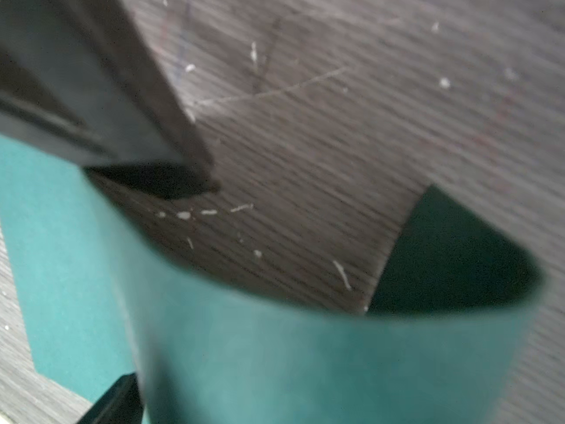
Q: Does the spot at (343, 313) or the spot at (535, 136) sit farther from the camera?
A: spot at (343, 313)
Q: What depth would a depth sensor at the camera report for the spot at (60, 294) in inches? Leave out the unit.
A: 4.3
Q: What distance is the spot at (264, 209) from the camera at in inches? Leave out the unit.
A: 3.4
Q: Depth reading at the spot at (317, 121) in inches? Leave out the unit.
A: 3.0
